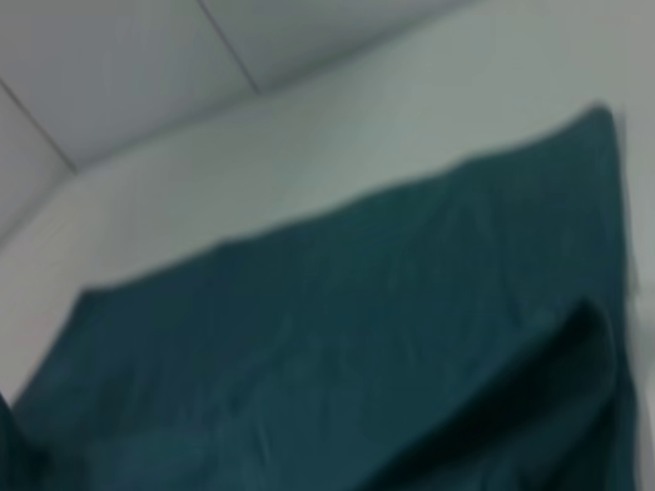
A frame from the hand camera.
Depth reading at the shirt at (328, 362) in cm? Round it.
47 centimetres.
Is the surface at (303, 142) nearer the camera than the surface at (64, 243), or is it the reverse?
The surface at (303, 142).
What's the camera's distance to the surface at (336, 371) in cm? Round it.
46 centimetres.
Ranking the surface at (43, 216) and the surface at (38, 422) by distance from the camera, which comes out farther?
The surface at (43, 216).
